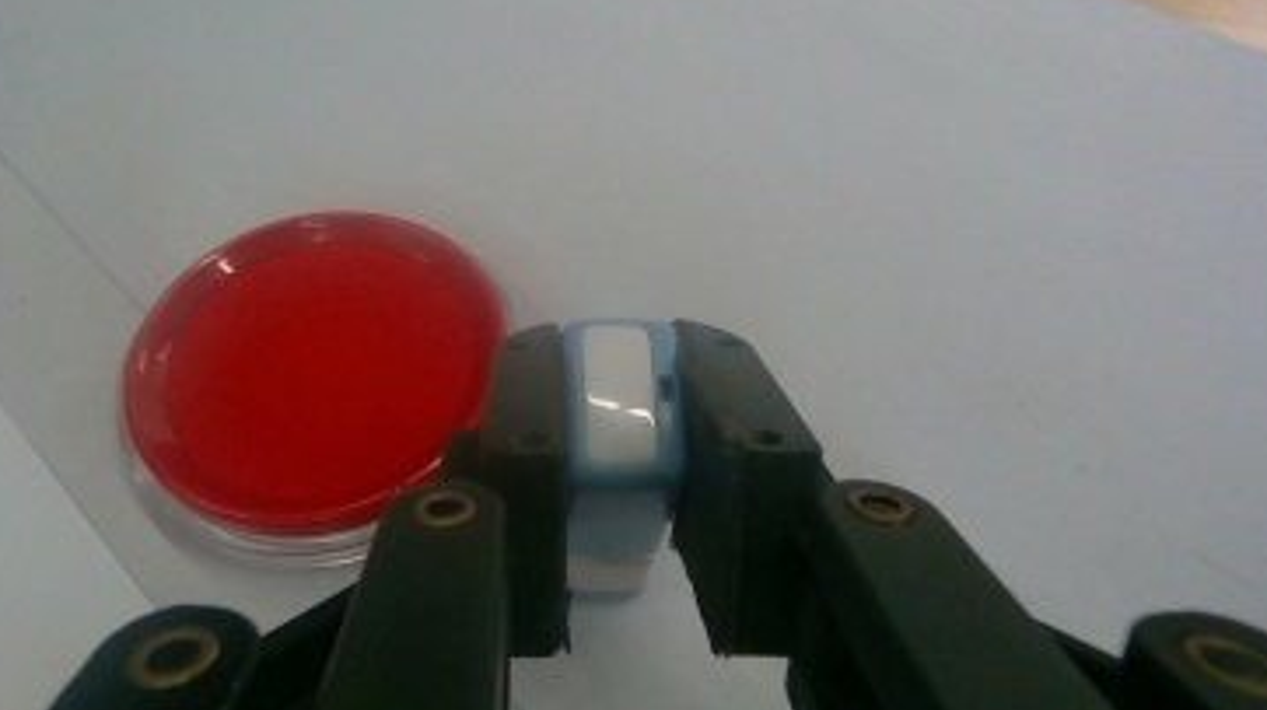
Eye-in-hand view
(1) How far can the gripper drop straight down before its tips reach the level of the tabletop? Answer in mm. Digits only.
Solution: 42
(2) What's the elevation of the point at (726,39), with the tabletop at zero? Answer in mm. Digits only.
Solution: 0
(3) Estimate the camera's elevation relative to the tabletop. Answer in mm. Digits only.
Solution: 139
